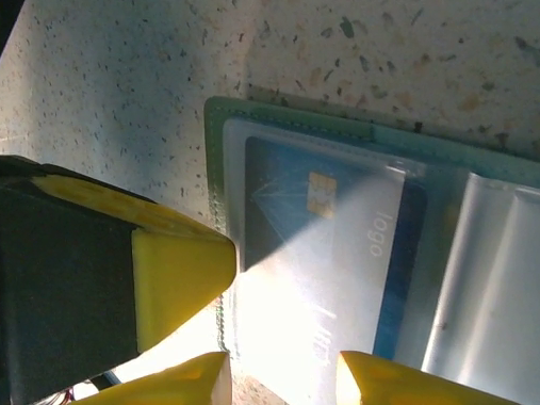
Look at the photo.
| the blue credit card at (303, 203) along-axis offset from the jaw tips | 38 millimetres. |
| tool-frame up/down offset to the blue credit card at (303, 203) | 25 millimetres up. |
